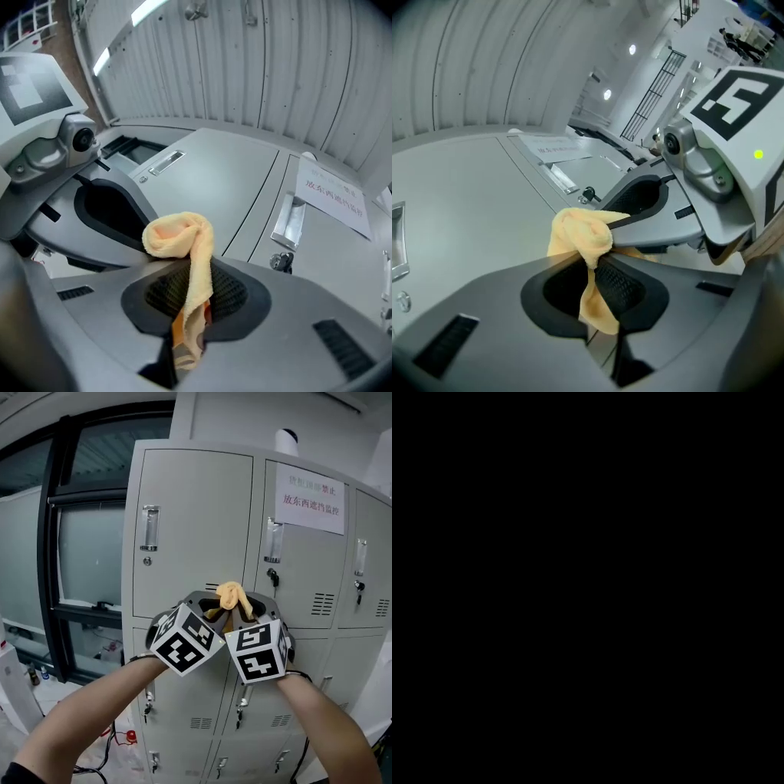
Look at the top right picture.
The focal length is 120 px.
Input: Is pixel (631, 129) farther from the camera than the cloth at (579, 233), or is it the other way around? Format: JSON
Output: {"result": "pixel (631, 129)"}
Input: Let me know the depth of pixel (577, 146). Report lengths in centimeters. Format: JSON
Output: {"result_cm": 42.7}
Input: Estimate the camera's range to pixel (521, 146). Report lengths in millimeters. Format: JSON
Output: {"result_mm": 266}
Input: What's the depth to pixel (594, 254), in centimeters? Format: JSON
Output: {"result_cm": 9.4}
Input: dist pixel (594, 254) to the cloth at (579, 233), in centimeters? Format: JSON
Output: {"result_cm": 2.3}
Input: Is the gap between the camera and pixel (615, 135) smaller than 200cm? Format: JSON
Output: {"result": false}
